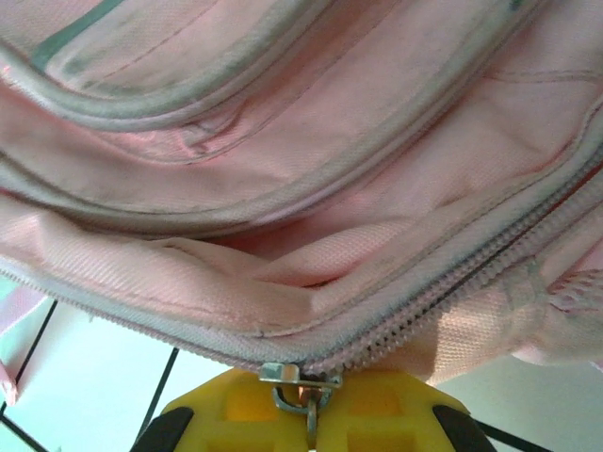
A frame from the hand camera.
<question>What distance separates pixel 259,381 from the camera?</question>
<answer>Around 73 mm.</answer>
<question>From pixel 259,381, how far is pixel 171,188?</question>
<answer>About 65 mm, straight-line.</answer>
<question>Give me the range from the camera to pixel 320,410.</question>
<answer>That's 65 mm.</answer>
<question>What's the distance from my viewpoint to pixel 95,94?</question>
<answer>114 mm from the camera.</answer>
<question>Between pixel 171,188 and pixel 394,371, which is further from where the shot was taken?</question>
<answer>The more distant is pixel 171,188.</answer>
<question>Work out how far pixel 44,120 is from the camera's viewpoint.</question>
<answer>119 mm, roughly.</answer>
